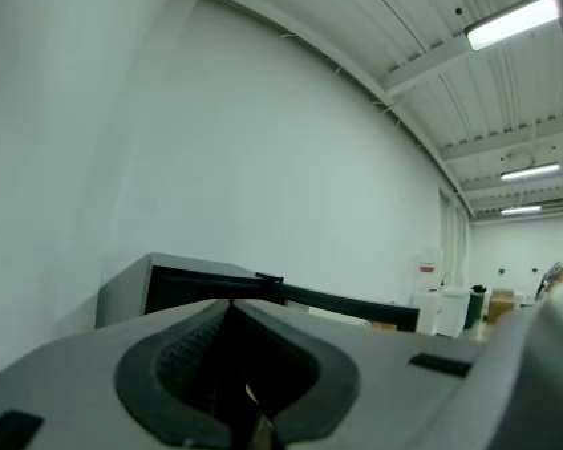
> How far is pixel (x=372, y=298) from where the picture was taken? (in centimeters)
171.8 centimeters.
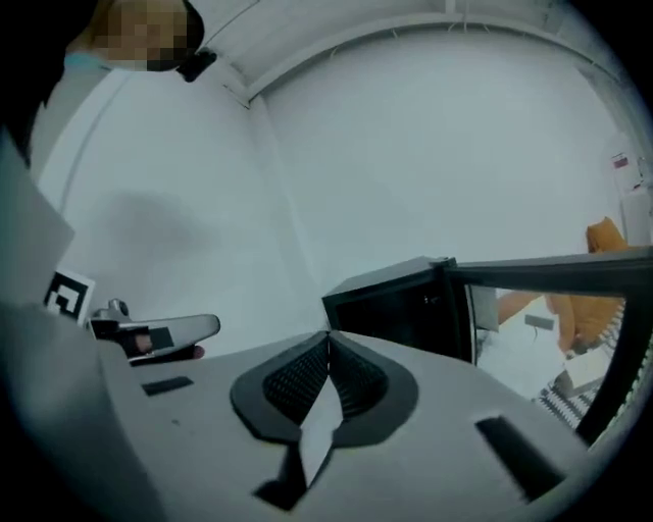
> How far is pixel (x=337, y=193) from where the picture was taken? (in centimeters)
77.8 centimeters.
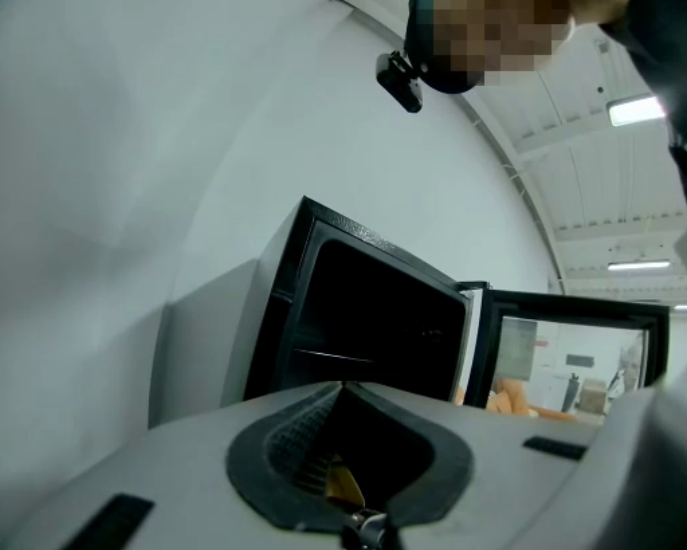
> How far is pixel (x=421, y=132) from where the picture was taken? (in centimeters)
87.6 centimeters.
